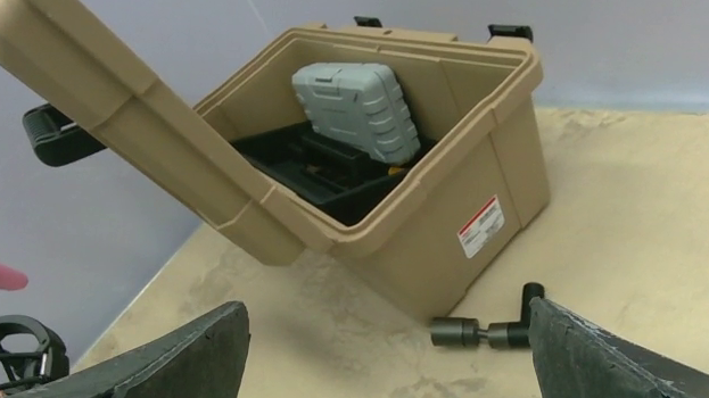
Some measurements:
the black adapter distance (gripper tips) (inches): 12.3
